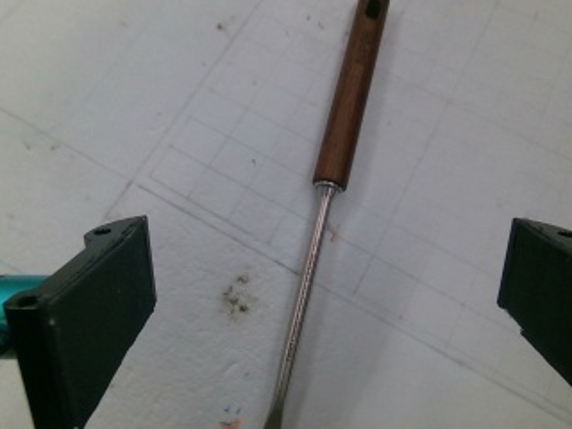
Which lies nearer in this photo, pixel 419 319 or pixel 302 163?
pixel 419 319

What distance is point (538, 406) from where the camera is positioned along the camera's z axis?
0.17 meters

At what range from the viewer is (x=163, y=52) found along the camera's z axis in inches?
8.70

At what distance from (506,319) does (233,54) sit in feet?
0.65

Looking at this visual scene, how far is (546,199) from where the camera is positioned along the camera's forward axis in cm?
19.5

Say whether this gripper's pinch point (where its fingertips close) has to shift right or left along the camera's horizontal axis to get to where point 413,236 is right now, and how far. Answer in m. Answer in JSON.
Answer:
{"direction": "right", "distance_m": 0.052}

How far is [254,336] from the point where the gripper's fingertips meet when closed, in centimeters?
8.2

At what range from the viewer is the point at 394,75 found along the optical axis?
0.22 m

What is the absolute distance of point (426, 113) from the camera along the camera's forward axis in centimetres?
20.9

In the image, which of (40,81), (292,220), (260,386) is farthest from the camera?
(40,81)

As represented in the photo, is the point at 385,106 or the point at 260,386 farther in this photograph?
the point at 385,106

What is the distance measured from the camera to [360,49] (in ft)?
0.67

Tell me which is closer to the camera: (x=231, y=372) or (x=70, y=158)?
(x=231, y=372)

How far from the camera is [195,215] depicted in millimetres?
193

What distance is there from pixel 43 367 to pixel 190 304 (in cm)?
12.0

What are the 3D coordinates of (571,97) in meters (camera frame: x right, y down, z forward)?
(0.158, -0.065, 0.213)

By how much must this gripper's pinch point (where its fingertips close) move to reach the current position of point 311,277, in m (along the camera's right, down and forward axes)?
(0.002, 0.022, 0.067)

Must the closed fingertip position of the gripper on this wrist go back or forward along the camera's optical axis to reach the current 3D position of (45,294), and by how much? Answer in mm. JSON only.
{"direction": "back", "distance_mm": 51}

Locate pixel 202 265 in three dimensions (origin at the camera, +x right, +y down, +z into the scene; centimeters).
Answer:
(-4.0, 2.4, 18.5)

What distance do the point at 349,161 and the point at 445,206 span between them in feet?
0.18

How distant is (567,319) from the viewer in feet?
0.23

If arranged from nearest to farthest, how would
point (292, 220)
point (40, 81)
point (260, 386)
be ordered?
point (260, 386), point (292, 220), point (40, 81)

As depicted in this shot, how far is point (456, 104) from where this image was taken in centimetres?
21.1

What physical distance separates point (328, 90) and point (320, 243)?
0.287 feet

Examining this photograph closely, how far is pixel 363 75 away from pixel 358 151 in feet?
0.13

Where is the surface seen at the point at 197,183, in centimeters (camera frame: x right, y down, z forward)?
(-4.5, -1.6, 19.8)

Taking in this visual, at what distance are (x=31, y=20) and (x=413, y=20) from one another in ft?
0.74
